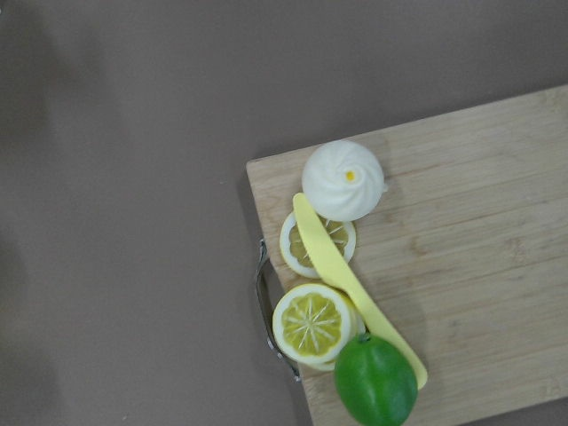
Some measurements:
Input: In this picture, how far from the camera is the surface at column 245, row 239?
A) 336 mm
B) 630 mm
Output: A) 336 mm
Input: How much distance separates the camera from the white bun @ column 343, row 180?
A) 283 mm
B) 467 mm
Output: A) 283 mm
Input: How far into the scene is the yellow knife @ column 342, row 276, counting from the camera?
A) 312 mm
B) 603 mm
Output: A) 312 mm
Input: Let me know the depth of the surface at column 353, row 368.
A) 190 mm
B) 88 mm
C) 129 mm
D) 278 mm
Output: D) 278 mm
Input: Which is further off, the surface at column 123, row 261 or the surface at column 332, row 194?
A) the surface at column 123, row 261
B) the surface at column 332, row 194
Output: A) the surface at column 123, row 261
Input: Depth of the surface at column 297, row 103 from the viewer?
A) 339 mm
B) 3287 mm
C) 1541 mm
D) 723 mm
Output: A) 339 mm
